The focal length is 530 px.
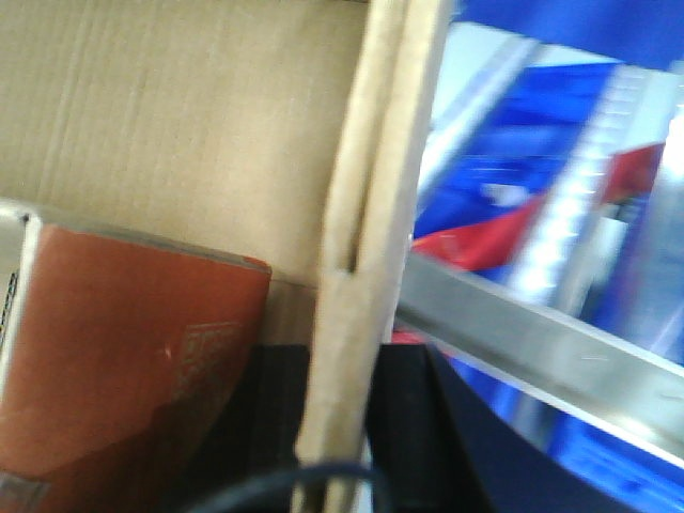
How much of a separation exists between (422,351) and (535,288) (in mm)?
374

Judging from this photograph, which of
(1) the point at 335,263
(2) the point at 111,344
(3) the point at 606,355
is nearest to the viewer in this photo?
(1) the point at 335,263

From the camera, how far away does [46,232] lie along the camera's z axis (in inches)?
3.30

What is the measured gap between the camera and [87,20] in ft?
0.925

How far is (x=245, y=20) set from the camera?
271 millimetres

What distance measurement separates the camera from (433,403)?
0.087 m

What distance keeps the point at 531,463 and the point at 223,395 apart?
10.2cm

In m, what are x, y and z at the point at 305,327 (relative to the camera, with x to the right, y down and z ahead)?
(-0.017, 0.041, 0.248)

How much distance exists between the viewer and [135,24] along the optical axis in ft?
0.919

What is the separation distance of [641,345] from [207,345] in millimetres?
367

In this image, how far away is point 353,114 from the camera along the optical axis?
0.079 metres

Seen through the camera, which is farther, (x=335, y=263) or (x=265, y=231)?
(x=265, y=231)

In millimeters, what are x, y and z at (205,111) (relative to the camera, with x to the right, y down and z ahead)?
(-70, -66, 273)

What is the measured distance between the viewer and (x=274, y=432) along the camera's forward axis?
0.080 meters

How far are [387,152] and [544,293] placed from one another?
0.402 metres

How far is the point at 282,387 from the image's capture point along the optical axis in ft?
0.296

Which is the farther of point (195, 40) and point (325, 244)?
point (195, 40)

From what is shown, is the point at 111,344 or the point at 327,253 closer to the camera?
the point at 327,253

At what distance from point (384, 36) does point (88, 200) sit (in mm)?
242

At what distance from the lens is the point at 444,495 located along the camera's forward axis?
7.1 centimetres

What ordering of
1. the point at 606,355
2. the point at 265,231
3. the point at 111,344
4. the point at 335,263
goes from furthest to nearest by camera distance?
the point at 606,355 → the point at 265,231 → the point at 111,344 → the point at 335,263

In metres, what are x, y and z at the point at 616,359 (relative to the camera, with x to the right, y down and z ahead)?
(0.186, 0.082, 0.363)

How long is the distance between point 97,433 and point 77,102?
0.752 feet
